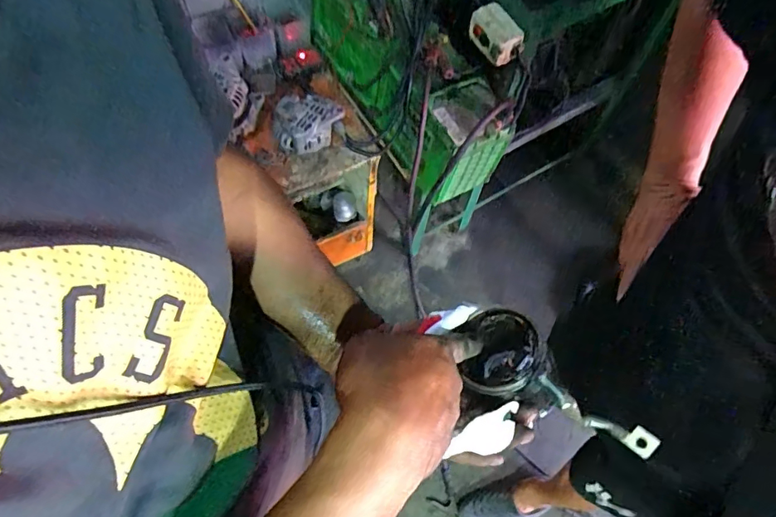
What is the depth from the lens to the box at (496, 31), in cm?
98.0
